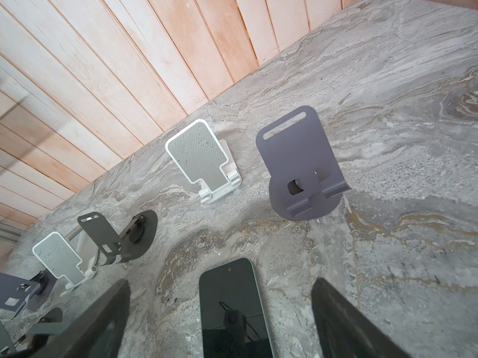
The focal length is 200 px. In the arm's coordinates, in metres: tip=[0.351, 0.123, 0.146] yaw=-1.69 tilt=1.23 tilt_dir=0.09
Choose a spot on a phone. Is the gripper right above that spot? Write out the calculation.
Phone: pixel (234, 326)
Where the gripper would land: (294, 321)
Gap right in the picture ~ -0.056 m
Gap up in the picture ~ -0.001 m
Picture right, in the arm's axes = (cos(yaw), sin(yaw)) = (cos(-1.69), sin(-1.69)) = (-0.119, -0.993)
Picture up, in the arm's axes = (-sin(yaw), cos(yaw)) = (0.993, -0.119)
Move = gap right * picture right + gap up * picture up = -0.056 * (-0.119, -0.993) + (-0.001) * (0.993, -0.119) = (0.006, 0.056) m
New position = tip + move = (0.351, 0.123) + (0.006, 0.056) = (0.357, 0.179) m
Distance to move = sqrt(0.006**2 + 0.056**2) = 0.056 m
Lined up (within 0.02 m)? 0.056 >= 0.02, so no
